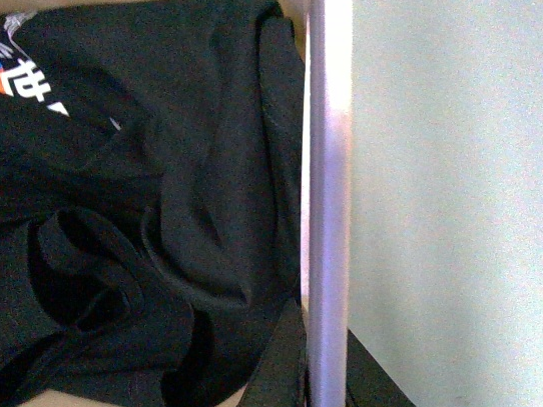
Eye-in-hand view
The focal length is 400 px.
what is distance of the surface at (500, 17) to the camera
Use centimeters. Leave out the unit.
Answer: 38.4
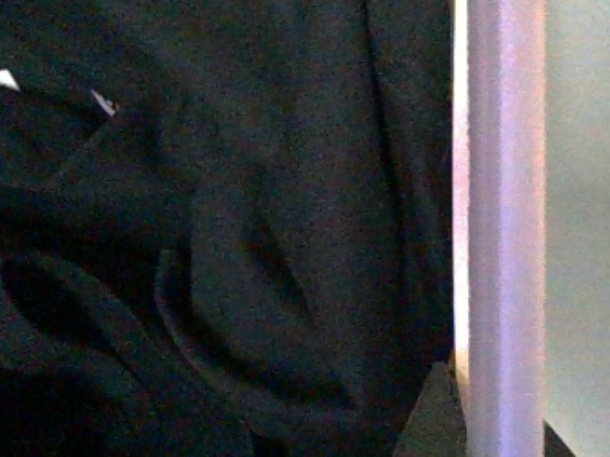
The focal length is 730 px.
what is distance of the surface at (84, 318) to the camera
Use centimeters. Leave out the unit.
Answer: 23.6
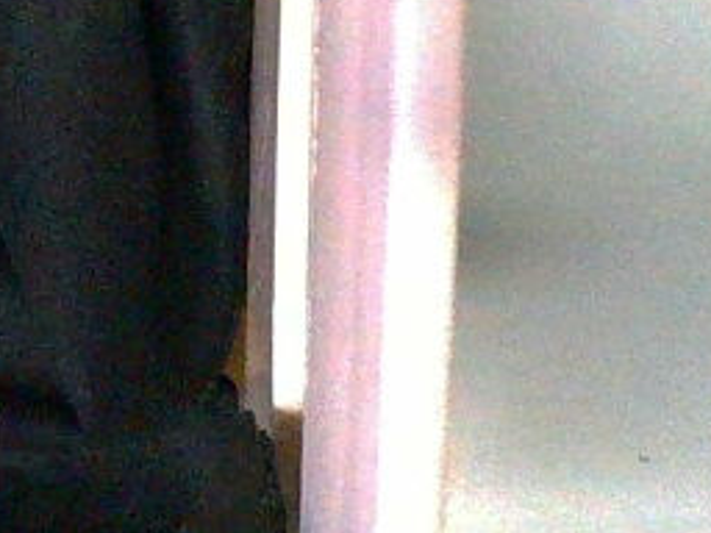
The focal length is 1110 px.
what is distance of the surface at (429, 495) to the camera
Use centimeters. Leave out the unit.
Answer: 6.7
